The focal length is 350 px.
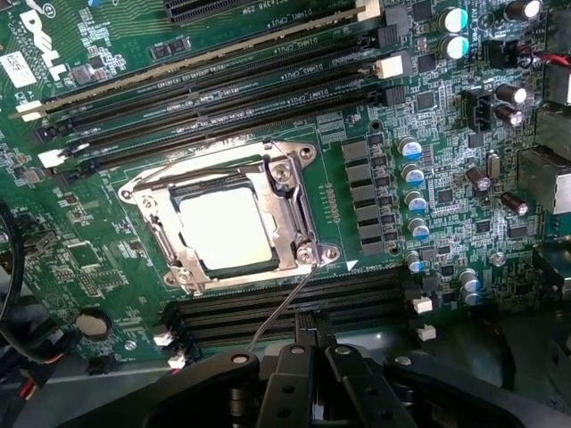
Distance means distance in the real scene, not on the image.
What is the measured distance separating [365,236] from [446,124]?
6.2cm

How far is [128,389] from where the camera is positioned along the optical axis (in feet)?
0.75

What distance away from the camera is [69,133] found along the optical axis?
157 mm

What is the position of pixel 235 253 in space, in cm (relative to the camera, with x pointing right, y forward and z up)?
(-2.5, 18.2, -1.9)

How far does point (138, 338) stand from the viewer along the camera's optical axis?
234mm

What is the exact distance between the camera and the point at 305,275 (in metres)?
0.20

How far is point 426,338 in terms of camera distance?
0.607ft

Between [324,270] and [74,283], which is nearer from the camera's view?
[324,270]

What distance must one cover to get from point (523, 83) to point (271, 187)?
0.369 ft

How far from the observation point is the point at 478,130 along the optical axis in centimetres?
13.9

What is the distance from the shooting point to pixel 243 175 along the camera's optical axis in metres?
0.16

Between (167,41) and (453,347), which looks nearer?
(167,41)

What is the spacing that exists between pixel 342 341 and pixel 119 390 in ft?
0.49

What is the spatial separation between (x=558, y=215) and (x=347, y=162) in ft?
0.33

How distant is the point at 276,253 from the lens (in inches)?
7.29

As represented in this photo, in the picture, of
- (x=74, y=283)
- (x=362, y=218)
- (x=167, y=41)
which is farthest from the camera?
(x=74, y=283)

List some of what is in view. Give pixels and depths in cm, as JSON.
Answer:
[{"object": "socket", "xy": [295, 201], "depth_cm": 16.6}]

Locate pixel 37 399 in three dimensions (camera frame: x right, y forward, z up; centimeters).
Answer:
(-17.0, 23.9, -12.5)
